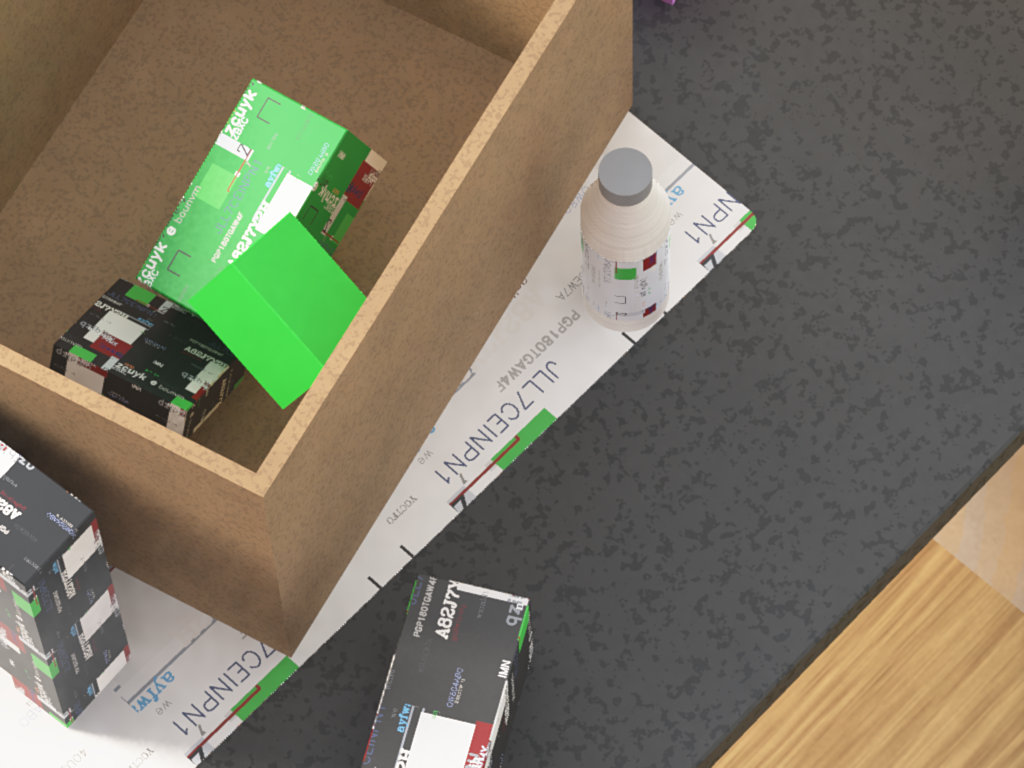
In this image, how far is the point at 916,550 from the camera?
2.654 m

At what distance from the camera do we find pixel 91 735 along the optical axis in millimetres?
2596

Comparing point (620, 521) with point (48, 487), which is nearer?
point (48, 487)

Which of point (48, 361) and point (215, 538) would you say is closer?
point (215, 538)

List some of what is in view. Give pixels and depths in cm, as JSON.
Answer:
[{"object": "block", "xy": [281, 308], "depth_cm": 252.4}, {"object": "bottle", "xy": [625, 243], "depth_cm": 259.8}]

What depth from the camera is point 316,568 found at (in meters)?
2.576

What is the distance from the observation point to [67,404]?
244.9cm

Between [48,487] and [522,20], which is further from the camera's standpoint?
[522,20]

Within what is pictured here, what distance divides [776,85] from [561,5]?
264 millimetres

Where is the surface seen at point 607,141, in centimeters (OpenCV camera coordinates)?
(5.6, -14.2, 274.4)

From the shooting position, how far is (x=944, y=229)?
2.720 m

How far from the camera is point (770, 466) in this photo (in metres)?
2.658

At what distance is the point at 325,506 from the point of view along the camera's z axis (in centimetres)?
253.4

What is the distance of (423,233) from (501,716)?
0.881 ft

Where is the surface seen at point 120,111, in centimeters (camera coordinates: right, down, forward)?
(-23.1, -16.1, 276.2)

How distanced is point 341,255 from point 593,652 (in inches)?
11.31

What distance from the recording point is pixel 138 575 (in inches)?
103.52

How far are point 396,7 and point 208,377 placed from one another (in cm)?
28.7
